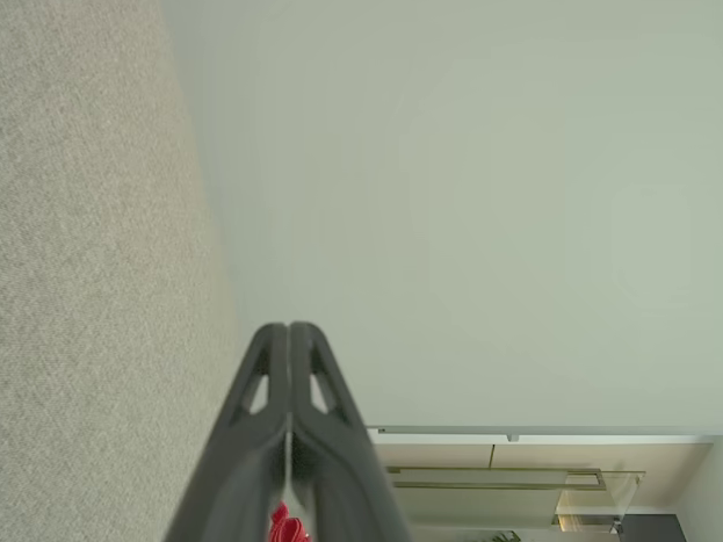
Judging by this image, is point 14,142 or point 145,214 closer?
point 14,142

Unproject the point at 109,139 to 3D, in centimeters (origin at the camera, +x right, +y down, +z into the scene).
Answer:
(-11.1, -5.9, 24.0)

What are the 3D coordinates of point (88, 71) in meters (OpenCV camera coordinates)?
(-0.113, -0.084, 0.225)

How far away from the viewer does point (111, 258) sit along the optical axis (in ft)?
0.774

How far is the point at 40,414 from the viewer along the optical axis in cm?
18.2

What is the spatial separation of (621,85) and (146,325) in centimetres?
51.9

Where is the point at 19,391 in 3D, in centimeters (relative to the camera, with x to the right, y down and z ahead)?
(-11.4, 4.0, 17.2)

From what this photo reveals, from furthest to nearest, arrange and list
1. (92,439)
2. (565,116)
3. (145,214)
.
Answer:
(565,116) > (145,214) > (92,439)

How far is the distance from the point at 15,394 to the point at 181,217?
0.173 m

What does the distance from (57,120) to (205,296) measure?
18.1 cm

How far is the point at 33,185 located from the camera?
0.183m

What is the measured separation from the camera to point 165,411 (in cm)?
28.5

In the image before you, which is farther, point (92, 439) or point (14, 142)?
point (92, 439)

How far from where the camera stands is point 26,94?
182 millimetres

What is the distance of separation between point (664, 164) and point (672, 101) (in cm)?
6.9

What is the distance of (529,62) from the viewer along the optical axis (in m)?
0.581

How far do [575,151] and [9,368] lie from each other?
59.3cm

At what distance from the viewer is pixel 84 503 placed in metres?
0.207

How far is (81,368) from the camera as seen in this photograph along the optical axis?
0.207 metres

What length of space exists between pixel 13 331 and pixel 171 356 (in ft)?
0.431

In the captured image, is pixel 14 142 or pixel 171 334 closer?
pixel 14 142

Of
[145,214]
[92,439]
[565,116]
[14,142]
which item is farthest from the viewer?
[565,116]

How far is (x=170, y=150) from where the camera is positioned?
31.4 cm
